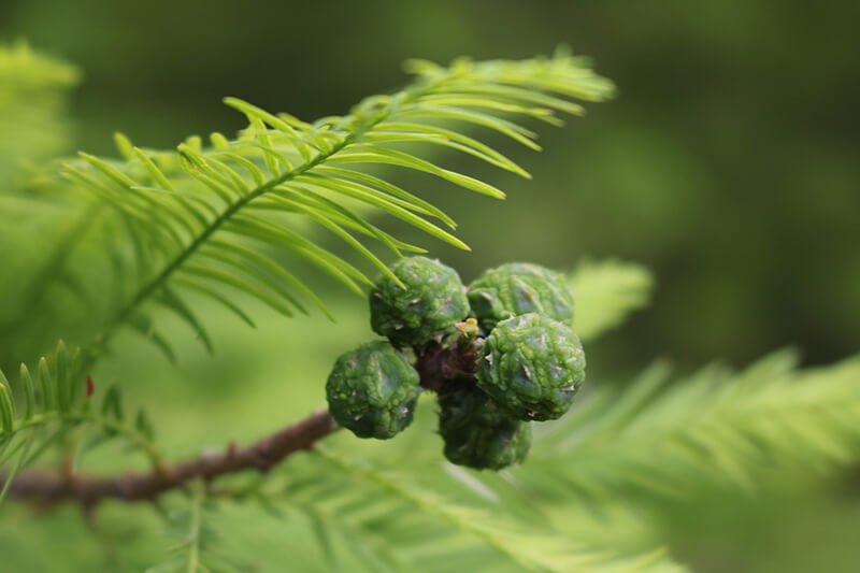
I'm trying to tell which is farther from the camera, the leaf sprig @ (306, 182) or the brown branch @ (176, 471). the brown branch
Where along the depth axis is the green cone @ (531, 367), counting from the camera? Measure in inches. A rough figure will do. 7 inches
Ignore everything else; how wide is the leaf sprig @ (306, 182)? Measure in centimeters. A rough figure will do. 3 centimeters
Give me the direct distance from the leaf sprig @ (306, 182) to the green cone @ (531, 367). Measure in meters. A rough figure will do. 0.05 meters
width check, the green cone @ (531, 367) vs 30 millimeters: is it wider no
